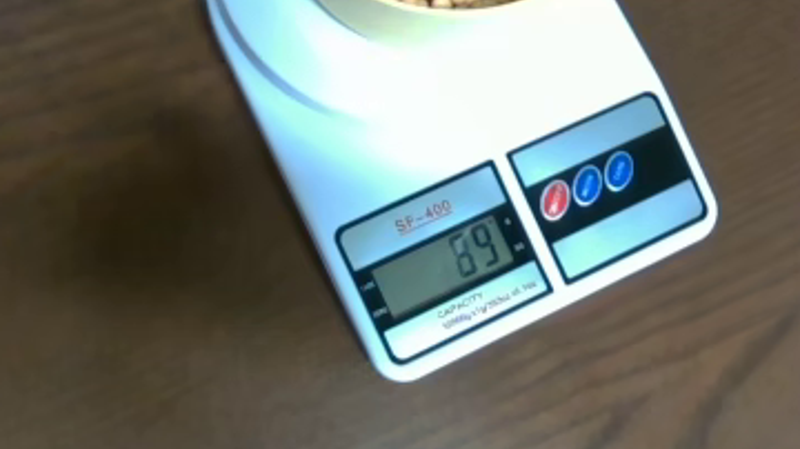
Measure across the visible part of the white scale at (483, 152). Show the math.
Physical size: about 15.1 cm
Edges: (278, 166), (617, 6)
Size in pixels = sqrt((617 - 278)^2 + (166 - 6)^2) = 375 px
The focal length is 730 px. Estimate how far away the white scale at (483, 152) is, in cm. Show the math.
Depth = focal length * physical size / size in pixels = 730 * 15.1 / 375 = 29.4 cm
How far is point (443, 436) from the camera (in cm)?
27.7
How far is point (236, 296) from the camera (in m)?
0.279
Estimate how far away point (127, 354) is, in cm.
27.2
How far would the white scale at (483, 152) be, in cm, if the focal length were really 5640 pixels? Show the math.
Depth = focal length * physical size / size in pixels = 5640 * 15.1 / 375 = 227.1 cm
